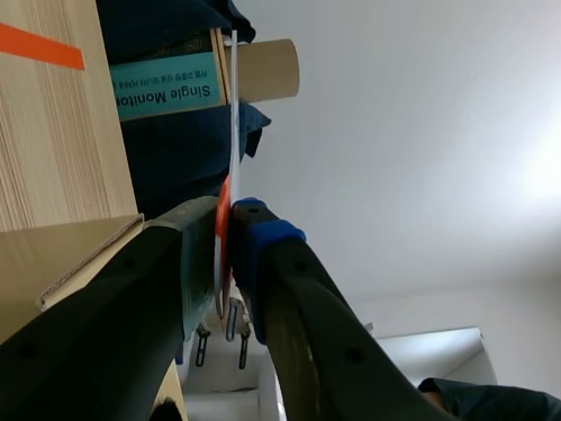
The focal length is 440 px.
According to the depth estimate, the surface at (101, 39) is 0.45 m from the camera.
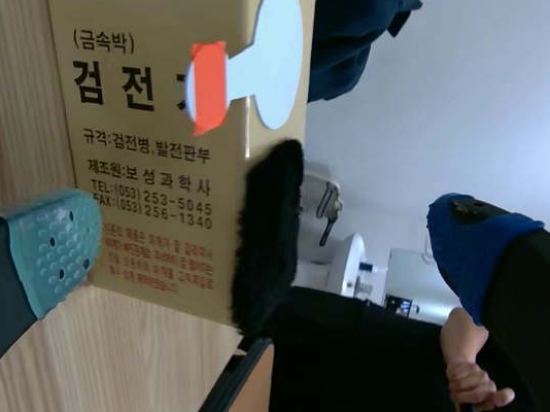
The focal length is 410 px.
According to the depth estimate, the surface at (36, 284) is 0.09 m from the camera.
